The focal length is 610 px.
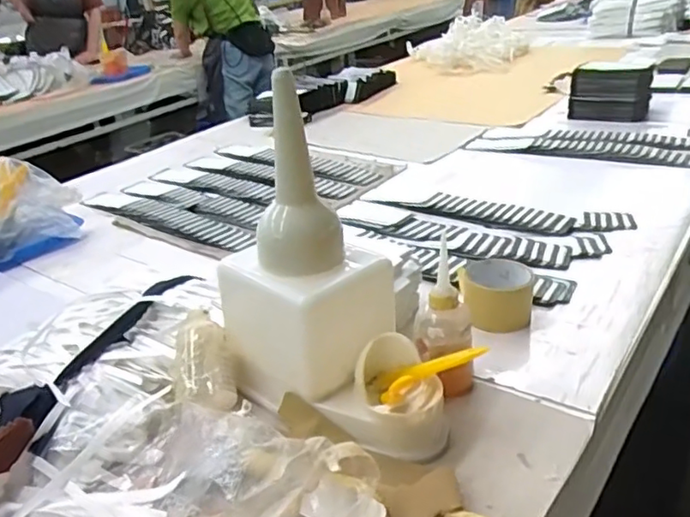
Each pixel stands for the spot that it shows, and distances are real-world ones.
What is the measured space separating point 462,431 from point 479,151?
3.323 feet

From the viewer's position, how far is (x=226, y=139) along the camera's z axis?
1.715m

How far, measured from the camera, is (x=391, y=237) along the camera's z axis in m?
1.044

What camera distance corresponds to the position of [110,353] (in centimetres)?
68.1

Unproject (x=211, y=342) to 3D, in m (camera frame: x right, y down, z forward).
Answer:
(-0.145, 0.092, 0.657)

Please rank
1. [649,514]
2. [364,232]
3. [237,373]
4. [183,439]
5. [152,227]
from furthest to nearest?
[649,514] → [152,227] → [364,232] → [237,373] → [183,439]

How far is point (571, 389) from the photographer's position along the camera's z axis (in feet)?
2.217

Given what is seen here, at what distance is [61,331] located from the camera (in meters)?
0.741

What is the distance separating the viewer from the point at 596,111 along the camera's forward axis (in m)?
1.703

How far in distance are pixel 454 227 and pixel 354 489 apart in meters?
0.622

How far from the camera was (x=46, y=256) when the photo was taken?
107.7 cm

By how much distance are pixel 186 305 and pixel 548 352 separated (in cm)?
43.9

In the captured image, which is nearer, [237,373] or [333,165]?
[237,373]

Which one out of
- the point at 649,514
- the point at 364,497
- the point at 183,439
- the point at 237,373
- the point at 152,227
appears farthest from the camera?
the point at 649,514

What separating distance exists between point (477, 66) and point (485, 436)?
2159 millimetres

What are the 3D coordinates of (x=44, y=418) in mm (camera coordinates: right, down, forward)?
(-300, 161, 592)

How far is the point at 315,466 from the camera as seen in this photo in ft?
1.675

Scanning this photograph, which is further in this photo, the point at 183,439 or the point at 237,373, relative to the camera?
the point at 237,373

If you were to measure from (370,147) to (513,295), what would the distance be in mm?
850

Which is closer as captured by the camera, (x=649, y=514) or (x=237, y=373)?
(x=237, y=373)

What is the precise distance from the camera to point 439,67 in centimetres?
252.0

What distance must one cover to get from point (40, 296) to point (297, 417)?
547 millimetres

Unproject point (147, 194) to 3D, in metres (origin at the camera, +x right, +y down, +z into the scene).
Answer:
(-0.455, -0.148, 1.384)
